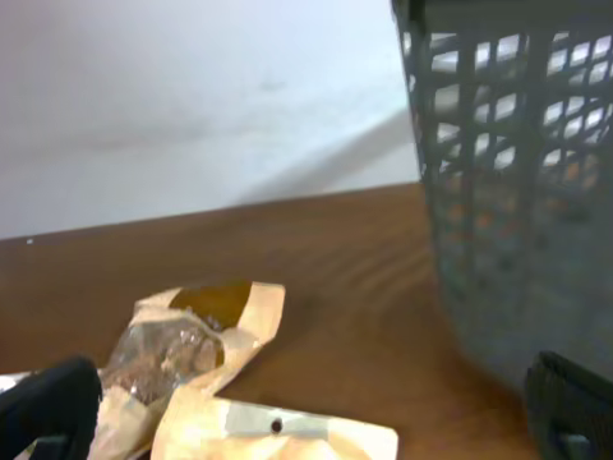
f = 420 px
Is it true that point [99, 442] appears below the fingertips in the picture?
Yes.
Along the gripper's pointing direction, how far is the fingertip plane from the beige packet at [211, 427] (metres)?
Approx. 0.111 m.
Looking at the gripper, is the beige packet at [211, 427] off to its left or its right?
left
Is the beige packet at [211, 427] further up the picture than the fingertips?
No.
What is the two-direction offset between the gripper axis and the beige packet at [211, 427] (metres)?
0.071 m to the left, 0.157 m down.
